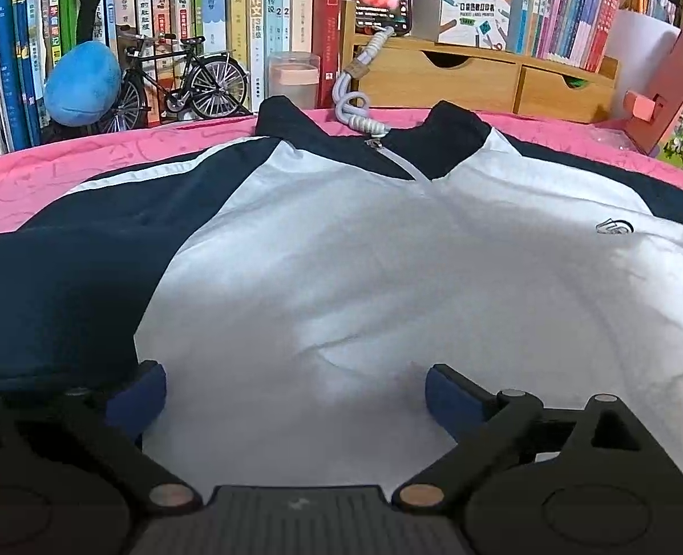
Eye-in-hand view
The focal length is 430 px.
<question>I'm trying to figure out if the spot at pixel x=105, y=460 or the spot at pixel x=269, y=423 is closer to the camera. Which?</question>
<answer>spot at pixel x=105, y=460</answer>
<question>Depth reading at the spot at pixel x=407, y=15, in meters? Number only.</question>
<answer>0.417</answer>
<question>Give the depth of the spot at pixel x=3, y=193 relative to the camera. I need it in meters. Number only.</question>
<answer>0.257</answer>
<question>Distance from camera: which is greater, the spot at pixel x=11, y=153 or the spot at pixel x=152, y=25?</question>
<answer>spot at pixel x=152, y=25</answer>
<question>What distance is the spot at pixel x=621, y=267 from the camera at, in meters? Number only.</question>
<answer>0.218</answer>
